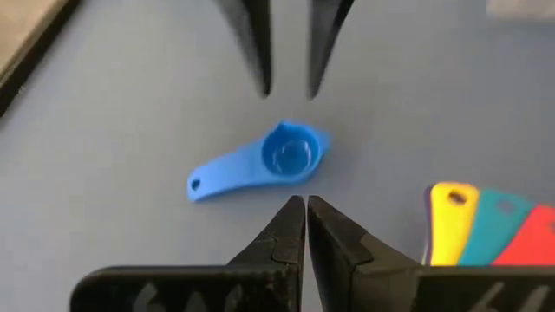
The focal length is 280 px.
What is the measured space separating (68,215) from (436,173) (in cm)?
33.7

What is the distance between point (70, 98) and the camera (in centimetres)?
33.4

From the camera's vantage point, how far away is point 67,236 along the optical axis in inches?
10.29

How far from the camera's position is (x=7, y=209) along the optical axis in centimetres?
28.5

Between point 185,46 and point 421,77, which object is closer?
point 421,77

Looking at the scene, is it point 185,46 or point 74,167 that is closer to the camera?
point 74,167

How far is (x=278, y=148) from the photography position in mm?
244

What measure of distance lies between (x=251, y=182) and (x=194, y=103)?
0.398 feet

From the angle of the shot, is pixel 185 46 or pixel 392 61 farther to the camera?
pixel 185 46

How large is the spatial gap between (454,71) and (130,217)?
329 mm

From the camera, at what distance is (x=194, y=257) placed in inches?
9.13

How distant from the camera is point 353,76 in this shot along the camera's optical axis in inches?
10.83

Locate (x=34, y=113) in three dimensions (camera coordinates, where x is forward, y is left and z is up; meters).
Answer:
(0.333, 0.295, 0.054)

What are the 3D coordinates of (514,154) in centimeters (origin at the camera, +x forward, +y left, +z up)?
(21.9, -18.5, 0.3)

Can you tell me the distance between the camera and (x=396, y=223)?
8.45 inches

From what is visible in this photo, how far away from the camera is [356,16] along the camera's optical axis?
0.30 meters

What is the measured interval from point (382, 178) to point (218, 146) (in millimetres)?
152

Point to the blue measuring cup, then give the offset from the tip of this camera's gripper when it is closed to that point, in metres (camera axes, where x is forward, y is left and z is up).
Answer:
(260, 161), offset (0.126, 0.026, 0.017)
